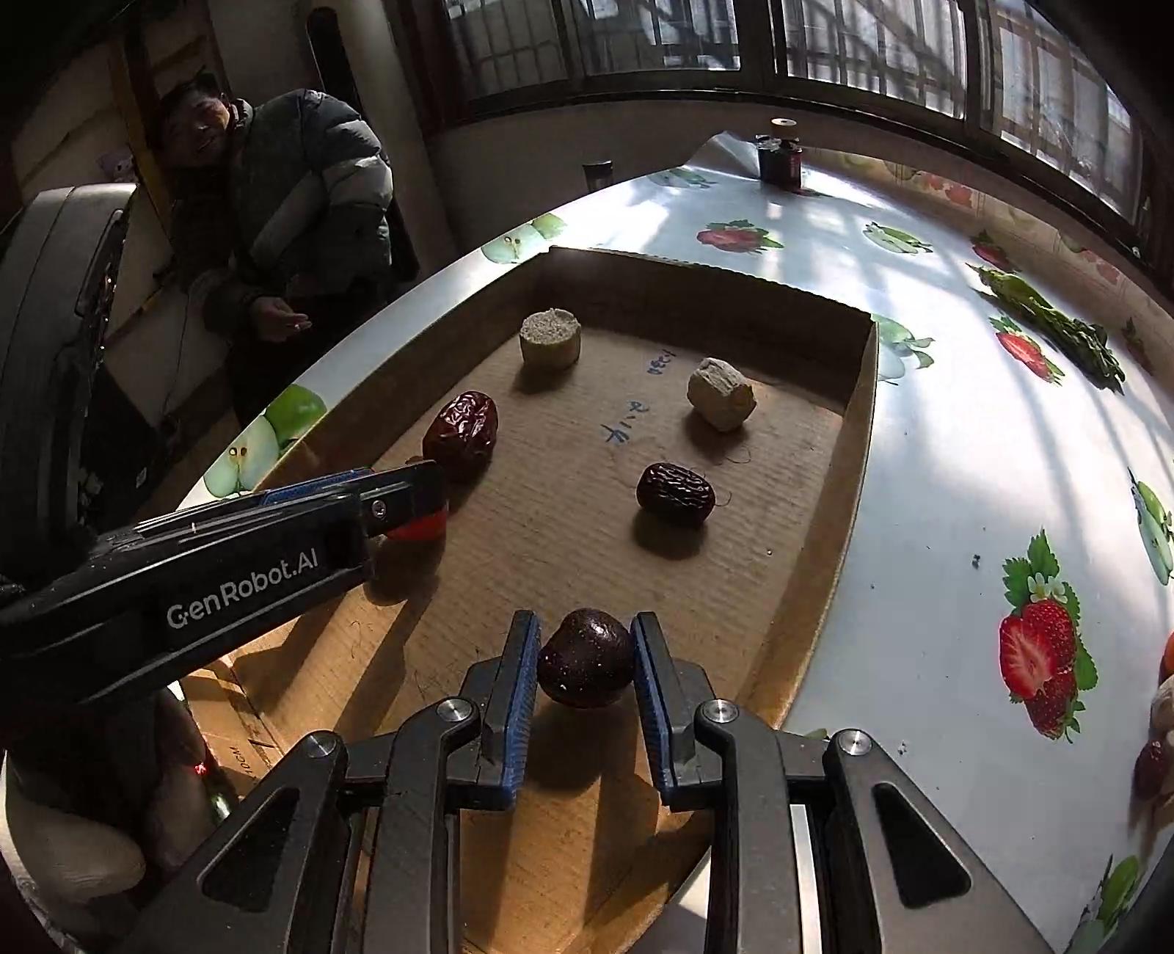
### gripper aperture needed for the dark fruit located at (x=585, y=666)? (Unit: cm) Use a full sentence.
In reality, the dark fruit located at (x=585, y=666) is 2.3 centimetres wide.

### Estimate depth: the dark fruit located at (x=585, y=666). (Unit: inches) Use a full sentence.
Seen from the camera, the dark fruit located at (x=585, y=666) lies at a depth of 4.1 inches.

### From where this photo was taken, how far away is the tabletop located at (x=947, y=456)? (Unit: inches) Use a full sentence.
The tabletop located at (x=947, y=456) is at a depth of 6.3 inches.

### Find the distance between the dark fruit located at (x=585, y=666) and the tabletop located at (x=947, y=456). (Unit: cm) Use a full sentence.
The Euclidean distance from the dark fruit located at (x=585, y=666) to the tabletop located at (x=947, y=456) measures 19.4 centimetres.

